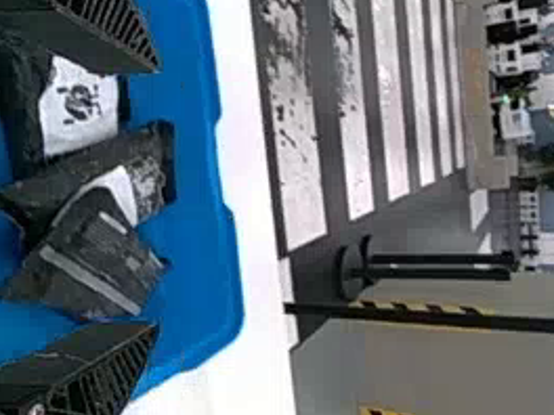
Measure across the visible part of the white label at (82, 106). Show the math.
True span ≈ 5.5 cm
Edge pixels: (40, 106), (118, 106)
Span in the image = 118 − 40 = 78 px
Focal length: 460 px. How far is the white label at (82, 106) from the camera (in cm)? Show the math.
Distance from the camera = focal length × true span / span in the image = 460 × 5.5 / 78 = 32.4 cm
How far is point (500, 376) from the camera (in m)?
2.29
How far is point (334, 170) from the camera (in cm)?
254.7
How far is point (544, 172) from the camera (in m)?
11.88
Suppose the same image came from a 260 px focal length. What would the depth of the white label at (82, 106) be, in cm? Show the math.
Distance from the camera = focal length × true span / span in the image = 260 × 5.5 / 78 = 18.3 cm
